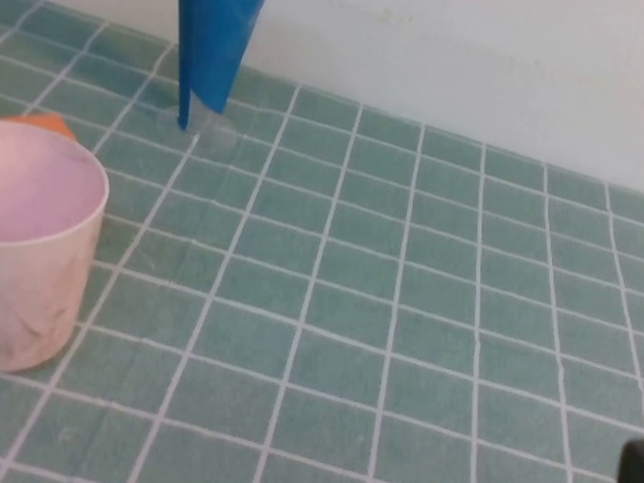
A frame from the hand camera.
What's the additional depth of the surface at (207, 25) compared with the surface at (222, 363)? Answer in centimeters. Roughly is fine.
7 cm.
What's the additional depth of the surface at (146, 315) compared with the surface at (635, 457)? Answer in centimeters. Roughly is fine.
31 cm.
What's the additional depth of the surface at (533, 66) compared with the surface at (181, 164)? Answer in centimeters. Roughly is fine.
8 cm.
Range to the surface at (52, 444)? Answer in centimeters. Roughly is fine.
I'd estimate 35 cm.
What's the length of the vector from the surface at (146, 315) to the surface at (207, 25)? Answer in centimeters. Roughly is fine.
~18 cm
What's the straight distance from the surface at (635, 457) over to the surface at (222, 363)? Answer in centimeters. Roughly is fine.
Somewhere around 31 cm.
